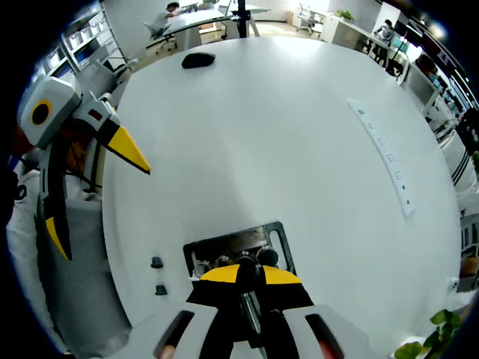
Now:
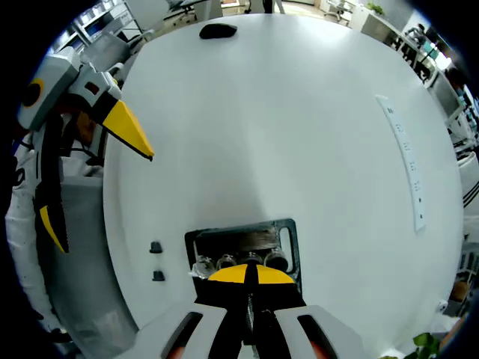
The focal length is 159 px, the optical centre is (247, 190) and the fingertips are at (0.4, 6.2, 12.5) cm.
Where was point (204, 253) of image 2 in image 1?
[202, 258]
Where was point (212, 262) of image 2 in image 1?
[208, 265]
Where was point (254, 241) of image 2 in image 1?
[246, 241]
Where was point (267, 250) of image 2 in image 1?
[258, 247]
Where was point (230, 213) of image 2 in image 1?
[222, 222]
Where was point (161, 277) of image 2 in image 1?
[163, 291]
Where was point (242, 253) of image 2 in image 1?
[236, 253]
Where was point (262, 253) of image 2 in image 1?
[254, 251]
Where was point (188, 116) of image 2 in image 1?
[176, 139]
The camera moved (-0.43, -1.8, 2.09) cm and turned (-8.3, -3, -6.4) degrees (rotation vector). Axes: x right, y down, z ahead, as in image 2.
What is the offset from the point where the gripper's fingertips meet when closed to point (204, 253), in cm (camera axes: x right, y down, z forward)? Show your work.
In image 1: (202, 258)
Lens distortion: small
Without the rotation = (202, 258) rotated by (8.3, 3, 6.4) degrees = (207, 227)
Parallax in y = 227 - 253 = -26 px
Pixels from centre = 227 - 190 = 37 px
Depth = (focal length * move down - pixels from centre * move ahead) / parallax = (159 * (-1.8) - 37 * 2.09) / (-26) = (-286.2 - 77.33) / (-26) = -363.53 / (-26) = 14.0 cm
Right of the camera ~ -4.1 cm
Down from the camera ~ 6.0 cm
Offset = (right, down, depth) - fingertips = (-4.1, 6.0, 14.0) - (0.4, 6.2, 12.5) = (-4.5, -0.2, 1.5) cm
Between the fingers? maybe
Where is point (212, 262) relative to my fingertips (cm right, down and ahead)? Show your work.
In image 1: (208, 265)
Lens distortion: small
Without the rotation = (208, 265) rotated by (8.3, 3, 6.4) degrees = (212, 234)
Parallax in y = 234 - 262 = -28 px
Pixels from centre = 234 - 190 = 44 px
Depth = (focal length * move down - pixels from centre * move ahead) / parallax = (159 * (-1.8) - 44 * 2.09) / (-28) = (-286.2 - 91.96) / (-28) = -378.16 / (-28) = 13.5 cm
Right of the camera ~ -3.2 cm
Down from the camera ~ 6.7 cm
Offset = (right, down, depth) - fingertips = (-3.2, 6.7, 13.5) - (0.4, 6.2, 12.5) = (-3.6, 0.5, 1.0) cm
Between the fingers? maybe
